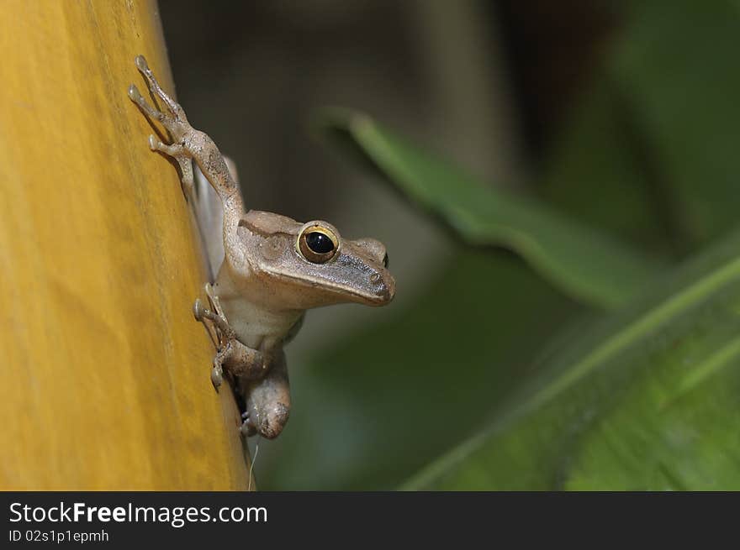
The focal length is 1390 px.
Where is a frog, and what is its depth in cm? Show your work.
Position in the image: (259, 270)
Endpoints: (141, 55), (286, 421)
Span in the image = √((286 − 141)² + (421 − 55)²) = 394 px
True span ≈ 4.7 cm
Depth = focal length × true span ÷ span in the image = 1390 × 4.7 ÷ 394 = 16.6 cm
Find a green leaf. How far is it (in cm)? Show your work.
Position in the image: (499, 216)
Endpoints: (322, 120), (637, 289)
Span in the image = √((637 − 322)² + (289 − 120)²) = 357 px
True span ≈ 5.3 cm
Depth = focal length × true span ÷ span in the image = 1390 × 5.3 ÷ 357 = 20.6 cm
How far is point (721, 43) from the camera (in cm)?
25.1
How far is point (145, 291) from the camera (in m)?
0.118
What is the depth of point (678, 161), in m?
0.252
